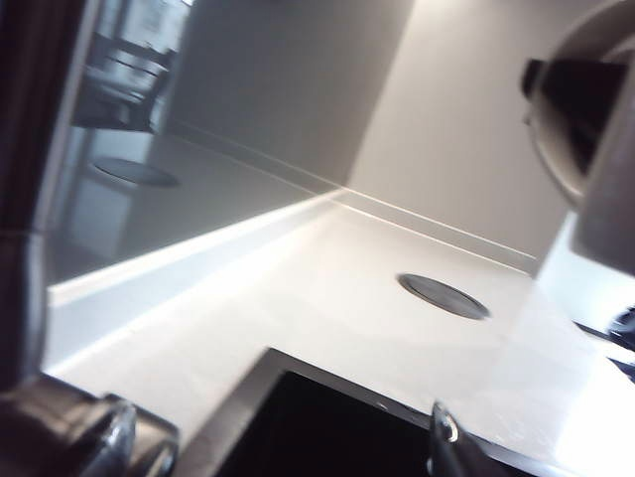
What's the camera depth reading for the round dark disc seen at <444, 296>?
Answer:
Its depth is about 29.8 inches.
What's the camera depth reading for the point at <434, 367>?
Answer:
Its depth is about 19.6 inches.
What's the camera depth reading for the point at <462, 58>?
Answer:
Its depth is about 45.7 inches.
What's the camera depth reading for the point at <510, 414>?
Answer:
Its depth is about 17.7 inches.
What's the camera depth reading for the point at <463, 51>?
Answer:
Its depth is about 45.6 inches.
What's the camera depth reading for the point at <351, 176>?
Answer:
Its depth is about 50.3 inches.
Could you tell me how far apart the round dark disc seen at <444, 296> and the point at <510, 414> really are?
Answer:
Around 12.5 inches, point to point.
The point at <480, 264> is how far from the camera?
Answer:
Somewhere near 45.1 inches.
